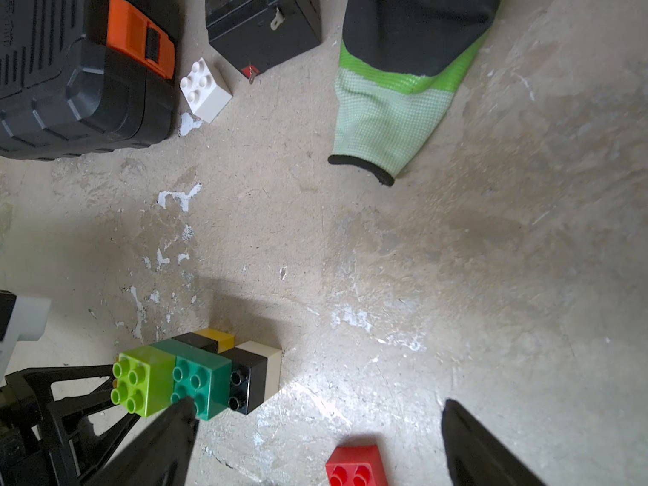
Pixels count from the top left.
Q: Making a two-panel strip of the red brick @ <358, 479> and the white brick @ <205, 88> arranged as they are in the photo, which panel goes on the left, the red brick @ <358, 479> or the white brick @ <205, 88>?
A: The white brick.
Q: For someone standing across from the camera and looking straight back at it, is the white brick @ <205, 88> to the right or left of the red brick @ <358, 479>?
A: Right.
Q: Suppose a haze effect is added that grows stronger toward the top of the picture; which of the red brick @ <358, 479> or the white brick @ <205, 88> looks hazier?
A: The white brick.
